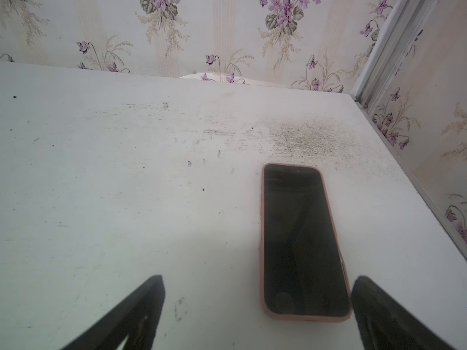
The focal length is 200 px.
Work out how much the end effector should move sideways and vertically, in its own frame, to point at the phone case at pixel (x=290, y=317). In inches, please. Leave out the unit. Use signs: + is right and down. (+1.1, +2.8)
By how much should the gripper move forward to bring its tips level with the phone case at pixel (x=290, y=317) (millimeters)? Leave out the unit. 25
